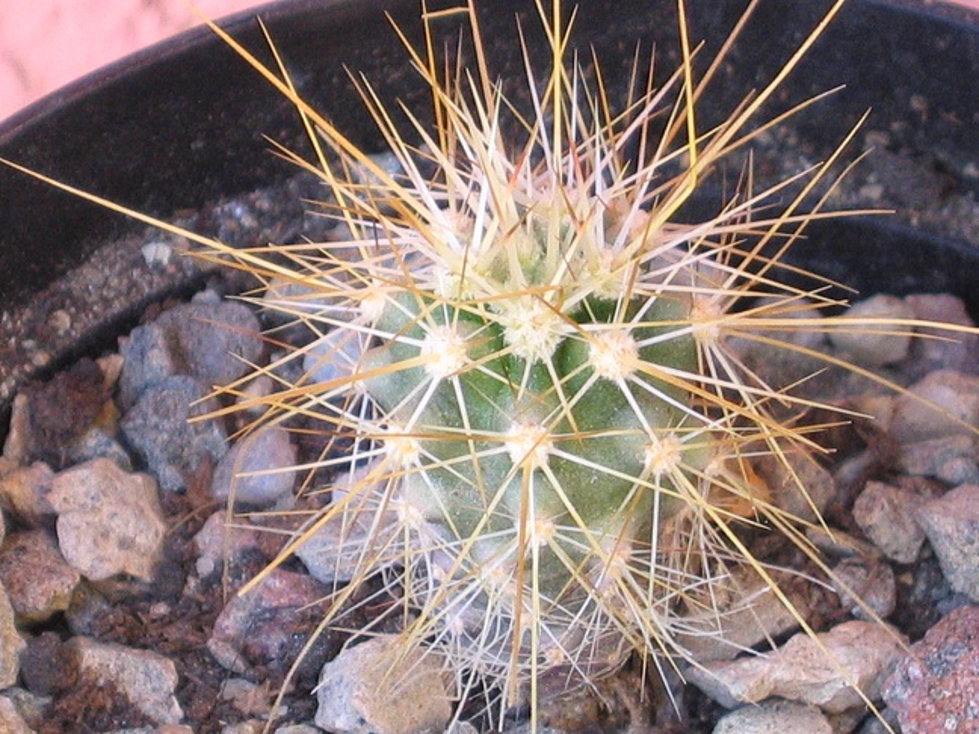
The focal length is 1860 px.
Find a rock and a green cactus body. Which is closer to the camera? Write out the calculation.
Rock: at (807, 669), depth ≈ 16.4 cm
Green cactus body: at (532, 437), depth ≈ 14.0 cm
Compare the depths: 14.0 < 16.4
Answer: green cactus body
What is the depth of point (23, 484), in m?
0.180
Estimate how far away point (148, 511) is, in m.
0.181
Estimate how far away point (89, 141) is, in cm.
19.0
